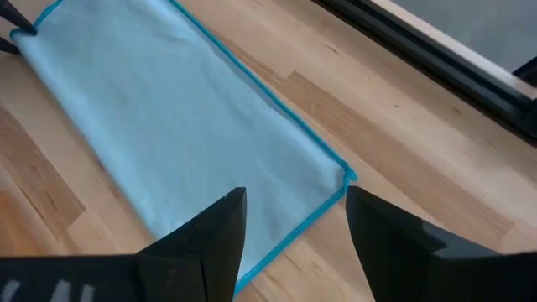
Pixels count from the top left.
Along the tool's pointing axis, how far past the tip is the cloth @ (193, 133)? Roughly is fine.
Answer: The approach-axis offset between the TCP and the cloth @ (193, 133) is 17 centimetres.
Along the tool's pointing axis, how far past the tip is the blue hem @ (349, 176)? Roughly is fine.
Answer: The approach-axis offset between the TCP and the blue hem @ (349, 176) is 13 centimetres.
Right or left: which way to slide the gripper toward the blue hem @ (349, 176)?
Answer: To center on the blue hem @ (349, 176), the arm must translate right.
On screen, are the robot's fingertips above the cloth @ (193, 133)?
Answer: No.
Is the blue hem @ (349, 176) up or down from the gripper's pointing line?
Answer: In gripper coordinates, the vertical direction toward the blue hem @ (349, 176) is down.
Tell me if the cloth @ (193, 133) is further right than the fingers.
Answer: no
